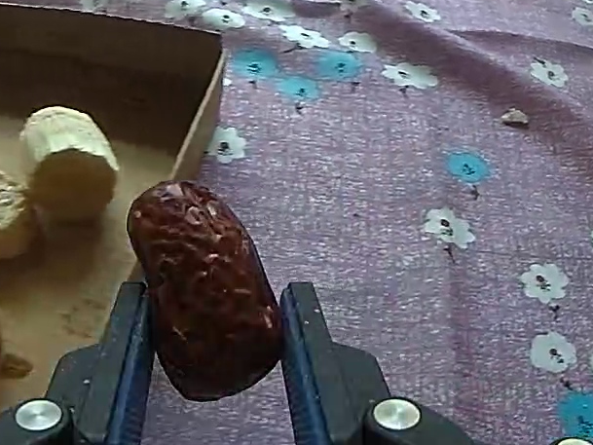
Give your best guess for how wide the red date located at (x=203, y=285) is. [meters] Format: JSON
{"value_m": 0.023}
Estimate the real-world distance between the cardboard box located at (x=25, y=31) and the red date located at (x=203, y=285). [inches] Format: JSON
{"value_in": 7.7}
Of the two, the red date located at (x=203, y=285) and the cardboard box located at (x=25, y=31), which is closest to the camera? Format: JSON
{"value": "red date"}
